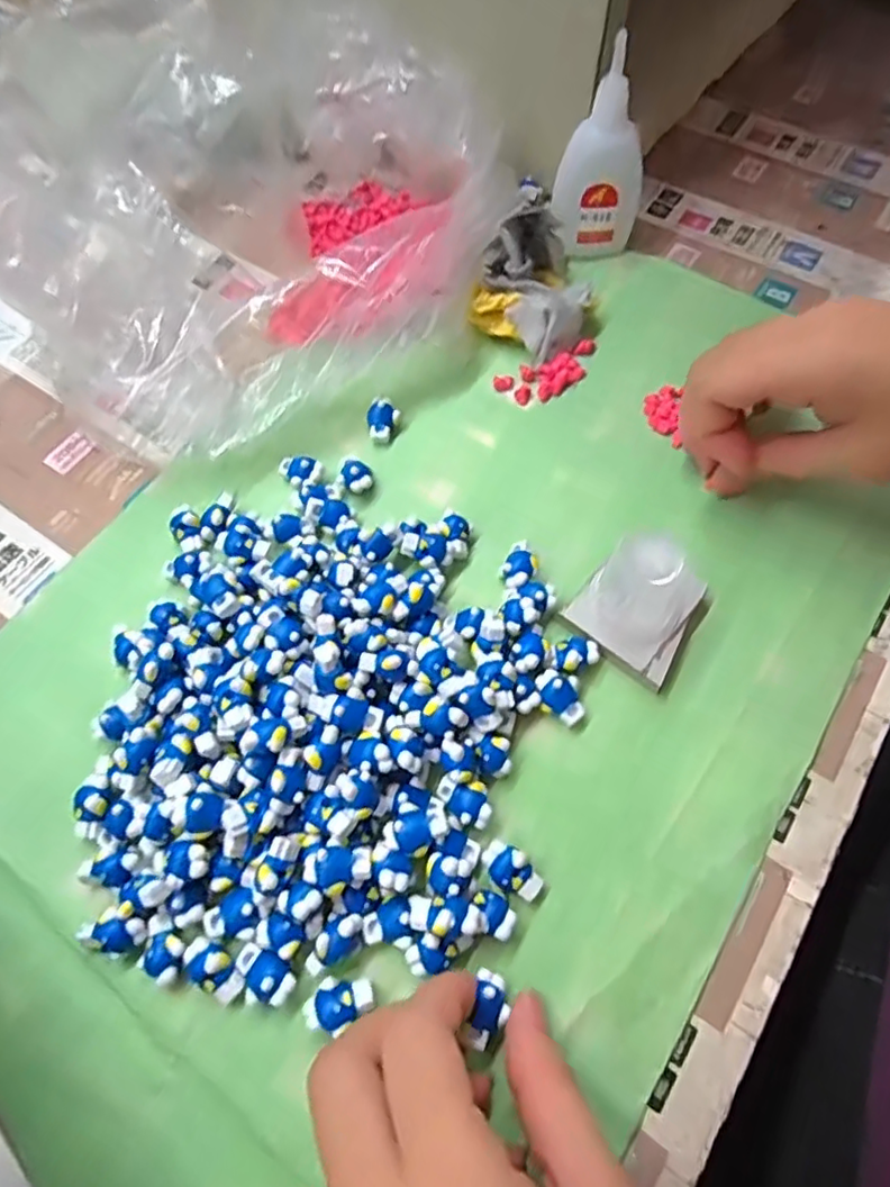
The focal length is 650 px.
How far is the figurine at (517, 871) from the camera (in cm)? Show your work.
Opposite edges: (486, 848), (538, 899)
True size ≈ 2.5 cm
Apparent size = √((538 - 486)² + (899 - 848)²) = 73 px
Distance = focal length · true size / apparent size = 650 · 2.5 / 73 = 22.3 cm
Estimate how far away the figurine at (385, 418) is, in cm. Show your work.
Opposite edges: (383, 398), (383, 443)
True size ≈ 2.2 cm
Apparent size = 443 - 398 = 45 px
Distance = focal length · true size / apparent size = 650 · 2.2 / 45 = 31.8 cm
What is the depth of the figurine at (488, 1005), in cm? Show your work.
Opposite edges: (494, 973), (482, 1051)
True size ≈ 2.5 cm
Apparent size = √((494 - 482)² + (1051 - 973)²) = 79 px
Distance = focal length · true size / apparent size = 650 · 2.5 / 79 = 20.6 cm
